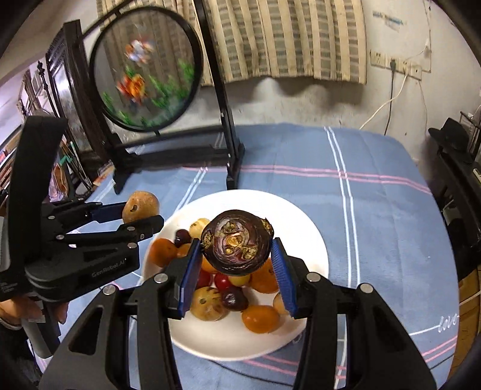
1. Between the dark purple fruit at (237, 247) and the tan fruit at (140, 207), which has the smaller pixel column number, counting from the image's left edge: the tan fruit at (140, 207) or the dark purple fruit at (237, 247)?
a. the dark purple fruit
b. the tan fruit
b.
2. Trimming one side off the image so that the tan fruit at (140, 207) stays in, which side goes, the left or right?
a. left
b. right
b.
